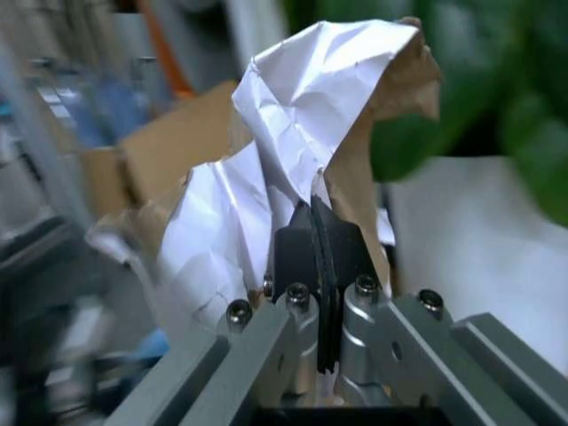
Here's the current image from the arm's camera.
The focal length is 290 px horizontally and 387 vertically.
Prompt: Where along the depth axis is the crumpled white paper at (294, 115), counting from the camera, in cm?
Response: 15.7 cm

Prompt: How far away does pixel (145, 150) sit from the point where this was shot, in cm?
Response: 64.4 cm

Prompt: what is the distance from camera to pixel (194, 67) minus the distance to pixel (406, 212)
Report lengths in cm.
Response: 36.8 cm

Prompt: Pixel (169, 137) or pixel (548, 73): which one is nearer the camera?
Response: pixel (548, 73)

Prompt: Roughly how far is the crumpled white paper at (294, 115) from pixel (548, 73) in the actual scene, in cm?
Response: 32.0 cm

